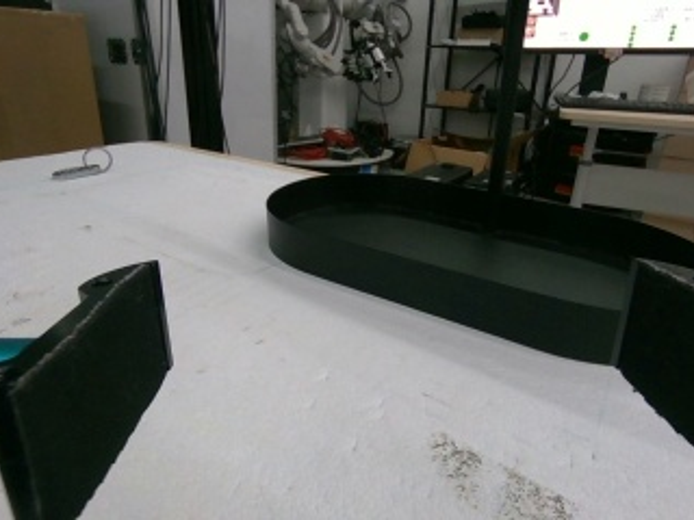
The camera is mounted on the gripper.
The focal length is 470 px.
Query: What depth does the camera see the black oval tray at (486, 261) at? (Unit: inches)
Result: Roughly 13.0 in
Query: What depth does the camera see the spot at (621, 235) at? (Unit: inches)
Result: Roughly 13.1 in
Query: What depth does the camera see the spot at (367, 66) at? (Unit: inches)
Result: Roughly 112.9 in
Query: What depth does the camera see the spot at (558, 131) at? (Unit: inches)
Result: Roughly 99.7 in
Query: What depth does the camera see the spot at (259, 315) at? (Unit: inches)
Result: Roughly 10.1 in
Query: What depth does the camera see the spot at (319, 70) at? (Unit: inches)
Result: Roughly 109.4 in
